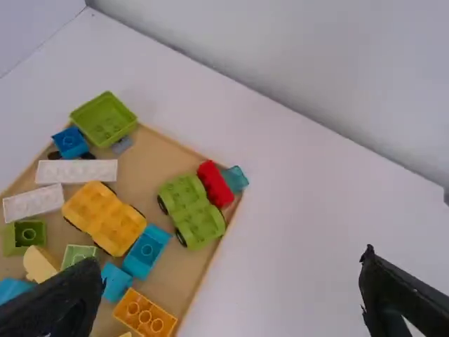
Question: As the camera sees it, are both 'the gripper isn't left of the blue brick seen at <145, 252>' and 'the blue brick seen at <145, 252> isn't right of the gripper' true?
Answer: yes

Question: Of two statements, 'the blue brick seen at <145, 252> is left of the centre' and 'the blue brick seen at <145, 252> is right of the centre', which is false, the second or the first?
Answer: the second

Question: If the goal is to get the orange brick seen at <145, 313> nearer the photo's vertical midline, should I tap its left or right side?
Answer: left

